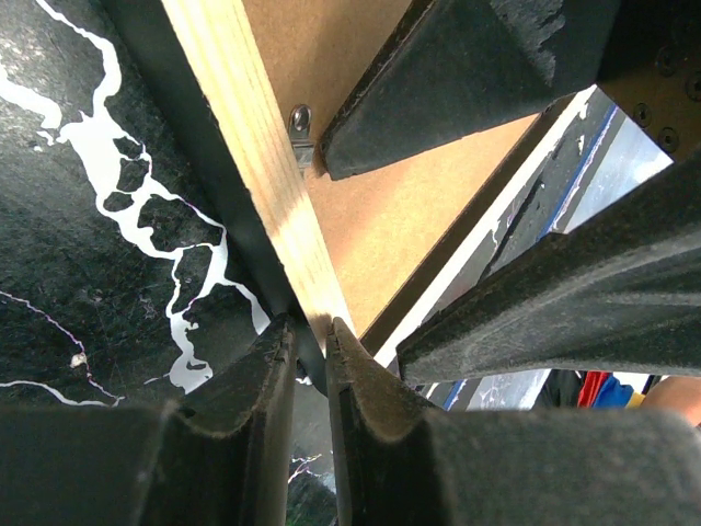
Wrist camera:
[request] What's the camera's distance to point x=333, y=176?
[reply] Approximately 13.4 cm.
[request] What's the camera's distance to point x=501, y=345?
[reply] Approximately 8.8 cm.
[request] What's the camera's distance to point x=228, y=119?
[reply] Approximately 9.0 cm.
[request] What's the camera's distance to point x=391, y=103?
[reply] Approximately 11.8 cm.
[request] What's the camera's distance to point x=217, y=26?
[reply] Approximately 8.1 cm.
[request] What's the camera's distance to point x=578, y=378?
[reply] Approximately 108.6 cm.
